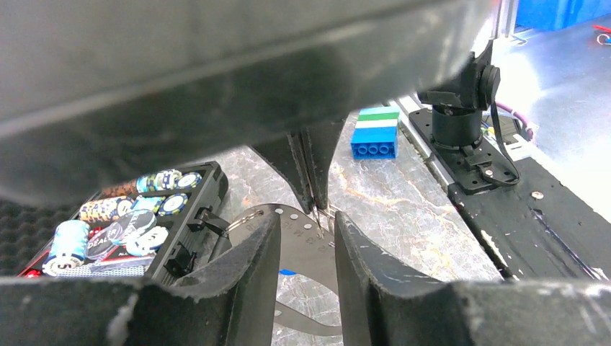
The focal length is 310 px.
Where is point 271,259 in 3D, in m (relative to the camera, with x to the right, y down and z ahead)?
(-0.014, 0.030, 0.108)

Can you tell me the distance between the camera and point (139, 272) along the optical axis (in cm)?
34.9

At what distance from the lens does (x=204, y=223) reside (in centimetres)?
39.1

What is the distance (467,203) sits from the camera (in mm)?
370

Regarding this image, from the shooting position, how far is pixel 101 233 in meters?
0.406

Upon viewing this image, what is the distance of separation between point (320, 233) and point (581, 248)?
28.5 centimetres

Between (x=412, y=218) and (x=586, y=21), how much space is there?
59.8cm

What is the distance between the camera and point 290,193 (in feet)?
1.520

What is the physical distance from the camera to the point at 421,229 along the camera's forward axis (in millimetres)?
360

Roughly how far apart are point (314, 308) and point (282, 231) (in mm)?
192

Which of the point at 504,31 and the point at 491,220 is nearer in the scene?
the point at 491,220

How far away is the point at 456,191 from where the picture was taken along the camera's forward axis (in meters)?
0.387

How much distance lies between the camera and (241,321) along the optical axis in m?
0.063

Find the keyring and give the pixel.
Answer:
(245,220)

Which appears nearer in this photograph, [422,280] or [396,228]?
[422,280]

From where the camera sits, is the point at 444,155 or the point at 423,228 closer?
the point at 423,228

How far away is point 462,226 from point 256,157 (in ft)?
1.147

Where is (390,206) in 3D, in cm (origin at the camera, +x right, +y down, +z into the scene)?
(10.2, 4.1, 39.6)
